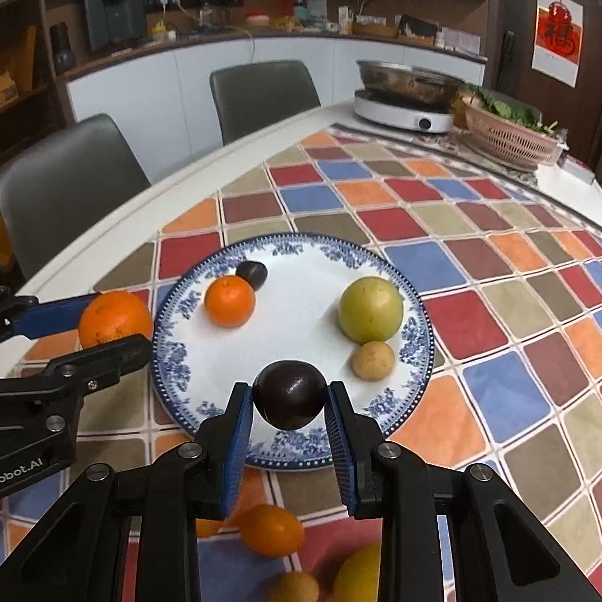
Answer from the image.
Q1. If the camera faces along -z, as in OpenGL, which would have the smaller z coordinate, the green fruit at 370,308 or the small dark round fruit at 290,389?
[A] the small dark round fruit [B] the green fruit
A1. [B] the green fruit

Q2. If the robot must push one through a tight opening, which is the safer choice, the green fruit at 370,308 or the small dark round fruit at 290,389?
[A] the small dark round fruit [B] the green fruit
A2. [A] the small dark round fruit

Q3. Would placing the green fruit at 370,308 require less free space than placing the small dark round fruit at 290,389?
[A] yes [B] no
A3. [B] no

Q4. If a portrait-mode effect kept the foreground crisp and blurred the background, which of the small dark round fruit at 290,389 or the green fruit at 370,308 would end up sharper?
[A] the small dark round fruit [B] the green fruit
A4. [A] the small dark round fruit

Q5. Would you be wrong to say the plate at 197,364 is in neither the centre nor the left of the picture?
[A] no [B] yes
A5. [B] yes

